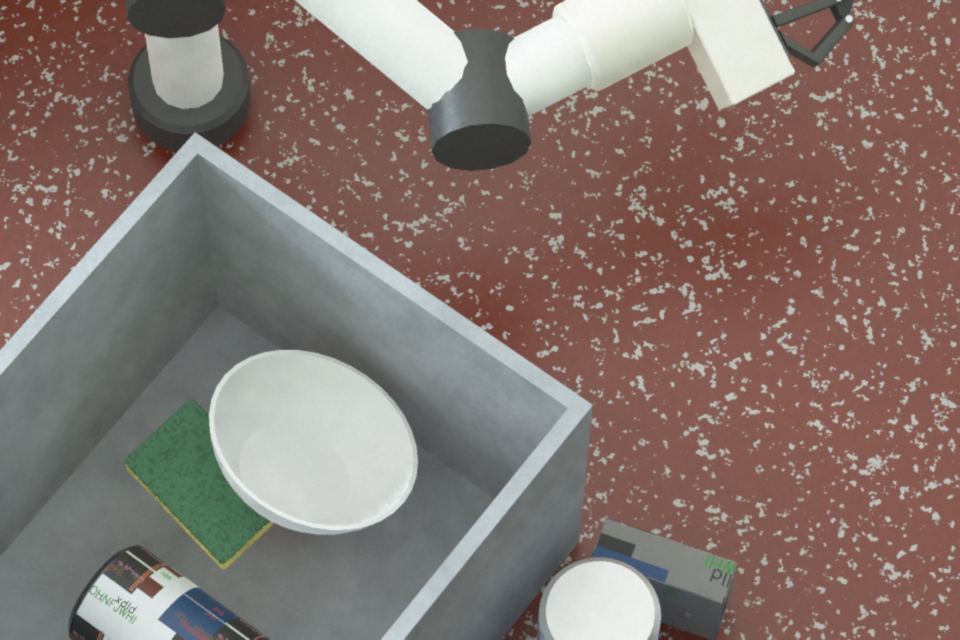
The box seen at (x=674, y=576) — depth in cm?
215 centimeters
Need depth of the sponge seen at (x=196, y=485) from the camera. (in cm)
215 centimeters
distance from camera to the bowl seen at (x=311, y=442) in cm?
217 centimeters
